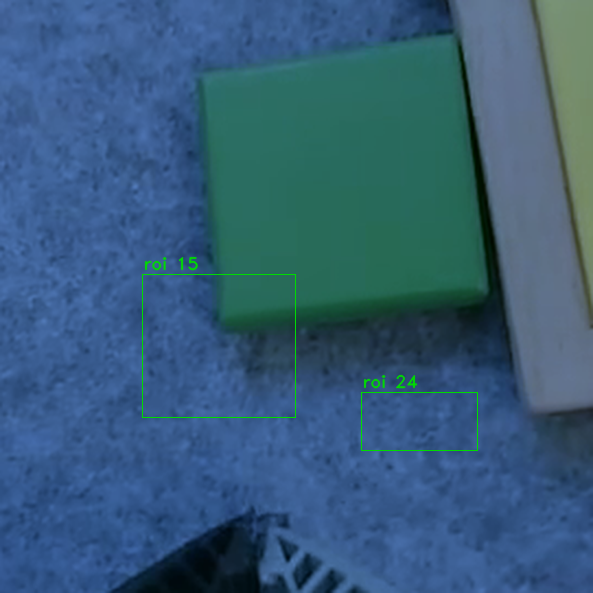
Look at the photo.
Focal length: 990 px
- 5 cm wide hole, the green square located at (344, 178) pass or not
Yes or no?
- yes
